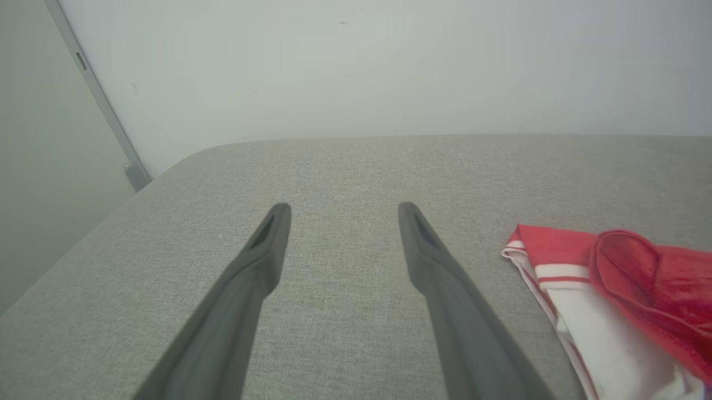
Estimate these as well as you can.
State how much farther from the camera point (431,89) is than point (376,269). 13.3 inches
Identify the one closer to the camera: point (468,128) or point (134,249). Point (134,249)
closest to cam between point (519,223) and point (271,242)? Point (271,242)
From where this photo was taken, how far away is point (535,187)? 11.4 inches
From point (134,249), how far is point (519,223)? 14.9 inches
